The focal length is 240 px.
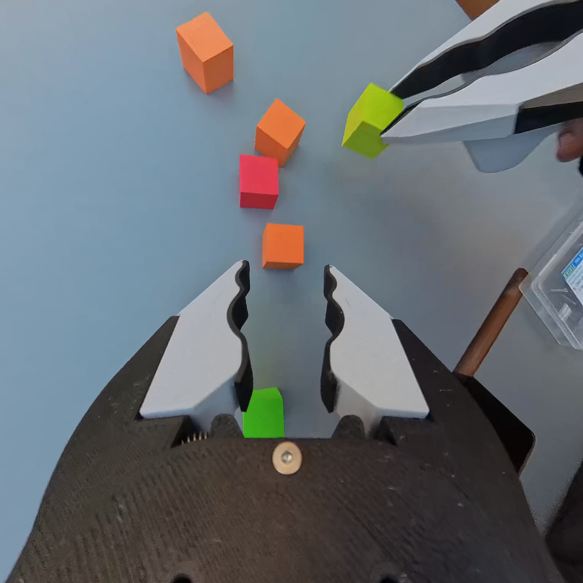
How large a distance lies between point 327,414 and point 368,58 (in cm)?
30.1

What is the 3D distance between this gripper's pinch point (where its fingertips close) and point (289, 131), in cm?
9.7

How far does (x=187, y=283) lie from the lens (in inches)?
6.74

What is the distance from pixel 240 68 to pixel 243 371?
227mm

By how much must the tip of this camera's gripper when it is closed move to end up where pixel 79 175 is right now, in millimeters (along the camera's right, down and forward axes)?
(-138, -61, 7)

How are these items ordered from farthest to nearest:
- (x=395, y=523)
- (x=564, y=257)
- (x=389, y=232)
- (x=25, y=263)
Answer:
(x=564, y=257) > (x=389, y=232) > (x=25, y=263) > (x=395, y=523)

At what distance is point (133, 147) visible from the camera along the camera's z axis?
16.8 cm

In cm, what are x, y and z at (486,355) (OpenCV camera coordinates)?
(17.9, 5.8, 22.5)

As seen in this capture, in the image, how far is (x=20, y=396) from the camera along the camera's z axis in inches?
5.76

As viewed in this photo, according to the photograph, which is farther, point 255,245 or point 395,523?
point 255,245

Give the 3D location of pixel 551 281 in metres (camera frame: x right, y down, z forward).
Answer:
(0.240, -0.009, 0.225)

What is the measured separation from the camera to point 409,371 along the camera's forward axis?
2.87 inches

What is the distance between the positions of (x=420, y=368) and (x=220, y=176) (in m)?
0.18

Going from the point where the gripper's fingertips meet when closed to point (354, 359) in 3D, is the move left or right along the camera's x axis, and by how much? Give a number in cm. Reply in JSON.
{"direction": "right", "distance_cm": 2.0}

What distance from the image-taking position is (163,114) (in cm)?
17.3

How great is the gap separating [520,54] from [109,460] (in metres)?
0.23

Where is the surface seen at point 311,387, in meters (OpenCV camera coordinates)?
(0.015, 0.073, 0.187)

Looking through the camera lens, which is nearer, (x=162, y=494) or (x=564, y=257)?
(x=162, y=494)

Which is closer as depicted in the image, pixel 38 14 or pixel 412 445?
pixel 412 445

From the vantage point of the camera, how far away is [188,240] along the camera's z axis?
173mm

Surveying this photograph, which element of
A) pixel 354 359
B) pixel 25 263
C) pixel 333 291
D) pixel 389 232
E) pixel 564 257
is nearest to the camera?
pixel 354 359

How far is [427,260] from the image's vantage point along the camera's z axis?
0.22 metres

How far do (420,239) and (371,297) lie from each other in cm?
7.1

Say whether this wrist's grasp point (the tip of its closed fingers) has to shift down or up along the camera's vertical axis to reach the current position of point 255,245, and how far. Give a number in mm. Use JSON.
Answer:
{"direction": "up", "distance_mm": 20}

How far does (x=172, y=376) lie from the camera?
0.233 feet

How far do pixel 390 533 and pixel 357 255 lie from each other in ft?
0.59

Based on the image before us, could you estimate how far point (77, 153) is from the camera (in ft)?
0.52
